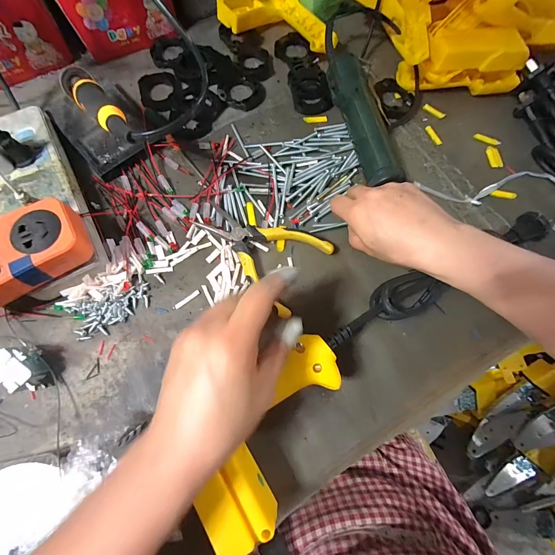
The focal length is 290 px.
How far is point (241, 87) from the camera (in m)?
0.39
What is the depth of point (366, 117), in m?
0.33
